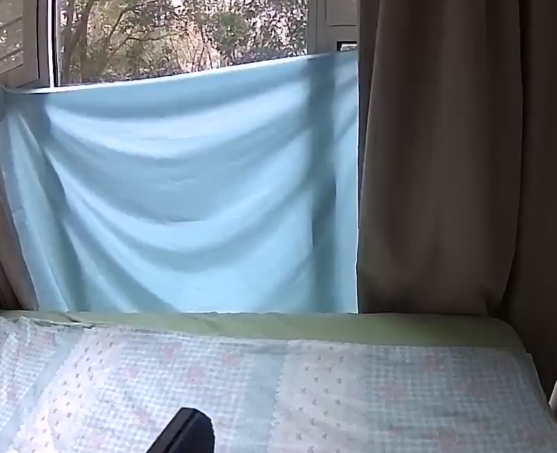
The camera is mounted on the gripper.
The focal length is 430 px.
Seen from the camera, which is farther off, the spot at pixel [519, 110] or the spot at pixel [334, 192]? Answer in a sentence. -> When the spot at pixel [519, 110] and the spot at pixel [334, 192] are compared by camera distance, the farther is the spot at pixel [334, 192].
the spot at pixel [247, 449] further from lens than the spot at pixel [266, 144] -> no
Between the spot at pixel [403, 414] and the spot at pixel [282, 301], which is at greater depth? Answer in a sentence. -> Between the spot at pixel [403, 414] and the spot at pixel [282, 301], the object deeper in the scene is the spot at pixel [282, 301].
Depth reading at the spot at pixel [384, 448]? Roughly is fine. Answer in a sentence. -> The estimated depth of the spot at pixel [384, 448] from the camera is 0.65m.
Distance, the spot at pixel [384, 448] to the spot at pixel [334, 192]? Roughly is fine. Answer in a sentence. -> The distance separating the spot at pixel [384, 448] and the spot at pixel [334, 192] is roughly 0.70m.
